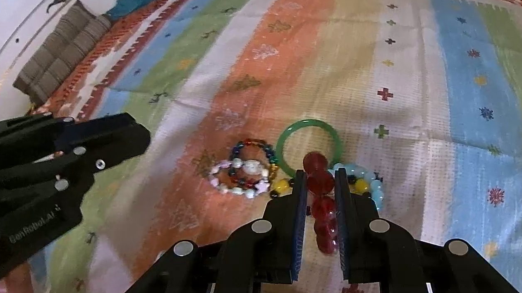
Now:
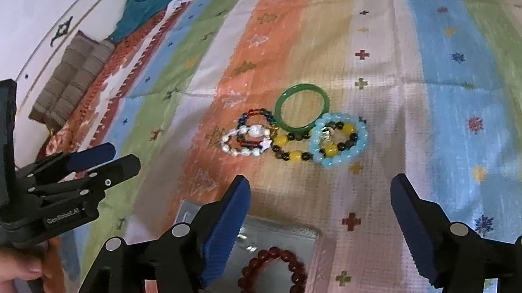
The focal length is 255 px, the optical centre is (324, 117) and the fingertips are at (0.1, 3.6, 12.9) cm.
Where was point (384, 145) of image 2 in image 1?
[399, 211]
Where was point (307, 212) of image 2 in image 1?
[302, 276]
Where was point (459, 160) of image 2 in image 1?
[474, 235]
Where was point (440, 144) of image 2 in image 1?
[459, 217]
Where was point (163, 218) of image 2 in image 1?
[137, 248]
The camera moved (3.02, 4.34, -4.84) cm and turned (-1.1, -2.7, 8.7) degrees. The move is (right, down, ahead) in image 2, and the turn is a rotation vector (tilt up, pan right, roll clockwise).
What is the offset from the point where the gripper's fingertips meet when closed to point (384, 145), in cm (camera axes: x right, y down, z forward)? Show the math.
Same point in image 1: (399, 211)
Lens distortion: too large to triangulate
Depth by eye ~ 27.5 cm
Right of the camera = (x - centre x) * depth / focal length = (384 - 324) * 27.5 / 255 = 6.5 cm
Down from the camera = (y - centre y) * depth / focal length = (145 - 117) * 27.5 / 255 = 3.0 cm
From the fingertips = (right, down, depth) - fingertips = (6.5, 3.0, 27.5) - (0.1, 3.6, 12.9) = (6.4, -0.6, 14.6) cm
Would closing now pinch that exact spot? no
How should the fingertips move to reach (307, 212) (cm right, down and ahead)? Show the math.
Same point in image 1: (302, 276)
Lens distortion: too large to triangulate
Depth by eye ~ 25.3 cm
Right of the camera ~ -1.8 cm
Down from the camera ~ 9.8 cm
From the fingertips = (right, down, depth) - fingertips = (-1.8, 9.8, 25.3) - (0.1, 3.6, 12.9) = (-1.9, 6.2, 12.4) cm
Would closing now pinch that exact spot? no
